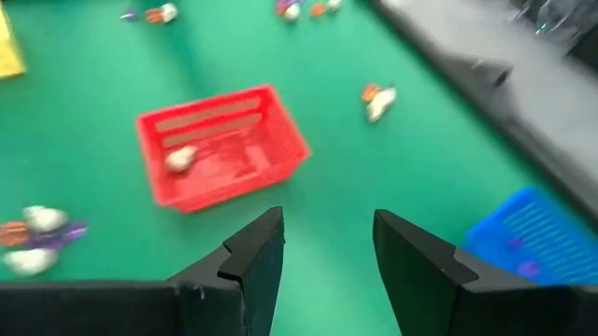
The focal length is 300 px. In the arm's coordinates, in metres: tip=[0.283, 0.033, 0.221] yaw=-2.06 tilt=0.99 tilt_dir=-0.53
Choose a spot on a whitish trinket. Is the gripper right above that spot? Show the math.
Whitish trinket: at (179, 160)
Where the gripper would land: (299, 323)
Offset right in the image: about -0.140 m
Offset up in the image: about 0.157 m
Image right, in the arm's axes = (cos(yaw), sin(yaw)) = (cos(-2.06), sin(-2.06)) = (-0.470, -0.883)
Image up, in the arm's axes = (-sin(yaw), cos(yaw)) = (0.883, -0.470)
Move = offset right * image right + offset up * image up = -0.140 * (-0.470, -0.883) + 0.157 * (0.883, -0.470) = (0.204, 0.050) m
New position = tip + move = (0.283, 0.033) + (0.204, 0.050) = (0.487, 0.083) m
Length of the move = sqrt(0.204^2 + 0.050^2) = 0.210 m
Lined up (within 0.02 m)? 0.210 >= 0.02, so no
